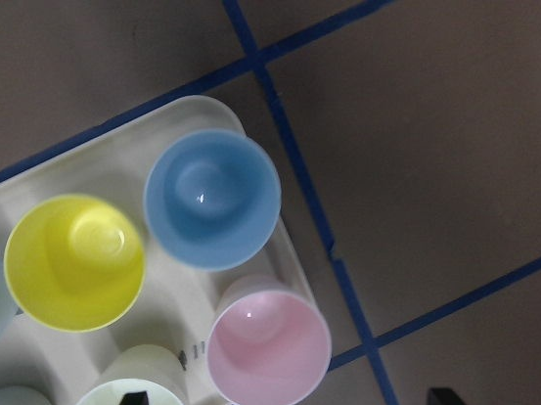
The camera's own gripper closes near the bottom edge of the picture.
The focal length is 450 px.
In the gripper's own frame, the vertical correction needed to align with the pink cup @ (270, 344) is 4.3 cm down.
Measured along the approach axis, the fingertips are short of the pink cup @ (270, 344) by 17.5 cm.
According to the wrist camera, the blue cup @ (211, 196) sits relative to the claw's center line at 6.7 cm up.
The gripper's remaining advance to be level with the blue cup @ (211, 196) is 18.1 cm.
